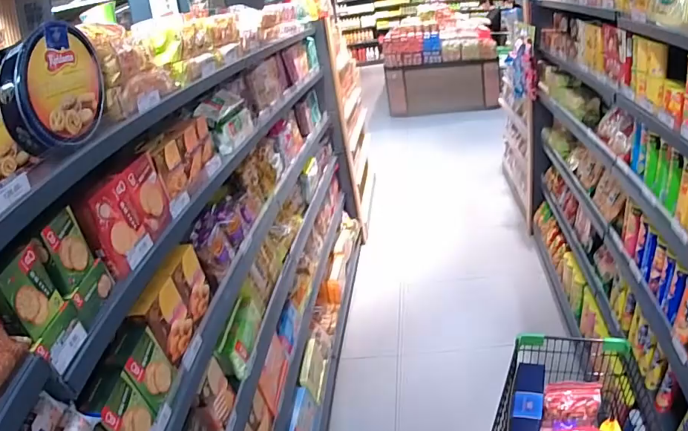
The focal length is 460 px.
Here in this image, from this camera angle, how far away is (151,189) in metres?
1.011

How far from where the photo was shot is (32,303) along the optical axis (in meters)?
0.611

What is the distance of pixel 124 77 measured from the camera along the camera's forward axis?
949 millimetres

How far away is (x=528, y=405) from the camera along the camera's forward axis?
3.322 ft

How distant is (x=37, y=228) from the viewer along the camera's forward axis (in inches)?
26.14

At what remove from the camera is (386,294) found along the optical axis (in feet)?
8.573

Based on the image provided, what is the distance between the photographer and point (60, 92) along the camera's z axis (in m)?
0.754

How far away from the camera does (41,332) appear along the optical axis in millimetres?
617

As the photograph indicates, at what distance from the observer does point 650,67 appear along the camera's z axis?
3.607 feet
